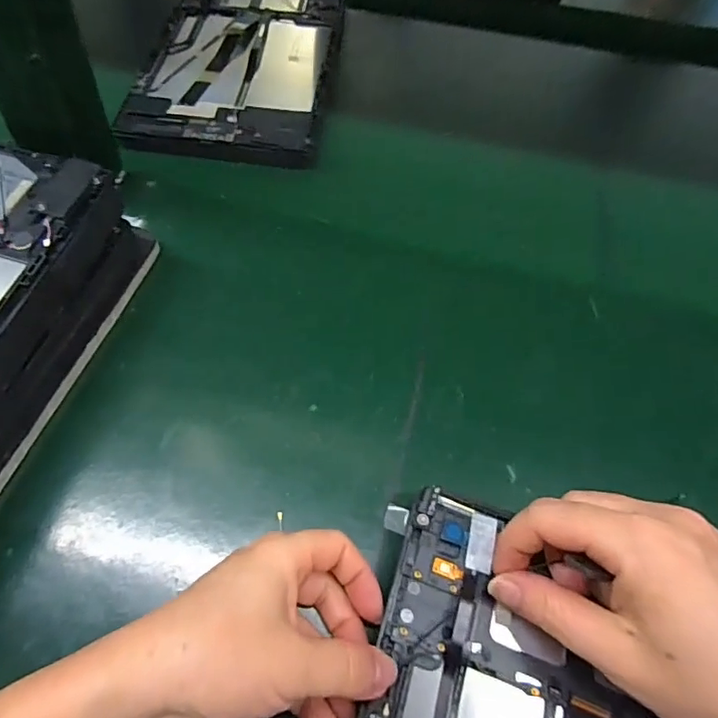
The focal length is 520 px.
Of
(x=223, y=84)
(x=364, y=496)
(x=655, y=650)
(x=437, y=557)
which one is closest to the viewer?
(x=655, y=650)

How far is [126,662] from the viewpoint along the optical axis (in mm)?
150

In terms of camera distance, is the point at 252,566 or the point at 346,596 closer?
the point at 252,566

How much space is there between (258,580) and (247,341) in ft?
0.481

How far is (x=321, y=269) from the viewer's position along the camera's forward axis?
0.320 metres

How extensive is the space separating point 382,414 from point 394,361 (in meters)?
0.033

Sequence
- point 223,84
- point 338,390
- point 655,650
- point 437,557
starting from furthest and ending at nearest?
point 223,84 → point 338,390 → point 437,557 → point 655,650

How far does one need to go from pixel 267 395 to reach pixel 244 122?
221 millimetres

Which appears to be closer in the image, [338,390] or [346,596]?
[346,596]

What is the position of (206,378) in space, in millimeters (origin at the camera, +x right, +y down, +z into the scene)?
(-86, 10, 277)

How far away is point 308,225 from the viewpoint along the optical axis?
1.108ft

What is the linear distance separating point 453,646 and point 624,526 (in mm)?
77

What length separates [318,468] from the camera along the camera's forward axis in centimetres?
26.1

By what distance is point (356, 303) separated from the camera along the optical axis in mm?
310

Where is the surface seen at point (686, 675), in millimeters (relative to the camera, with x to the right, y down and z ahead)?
(91, 90, 166)

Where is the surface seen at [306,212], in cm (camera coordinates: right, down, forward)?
(-3.8, -10.0, 34.3)

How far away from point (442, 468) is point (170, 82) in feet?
1.179

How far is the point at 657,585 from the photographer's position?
0.173 m

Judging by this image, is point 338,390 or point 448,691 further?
point 338,390

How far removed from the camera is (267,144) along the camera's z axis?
0.365 metres

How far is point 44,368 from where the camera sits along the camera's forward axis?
23.6 centimetres

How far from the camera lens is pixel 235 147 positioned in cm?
36.0

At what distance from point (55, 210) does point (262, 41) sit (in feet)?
0.948
